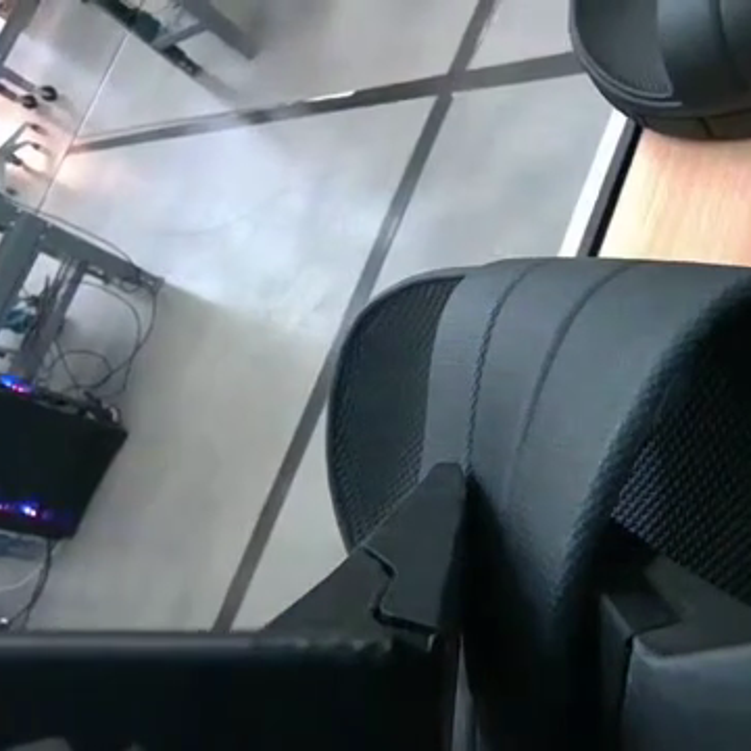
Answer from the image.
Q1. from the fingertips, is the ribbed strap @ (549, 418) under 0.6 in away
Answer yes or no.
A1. no

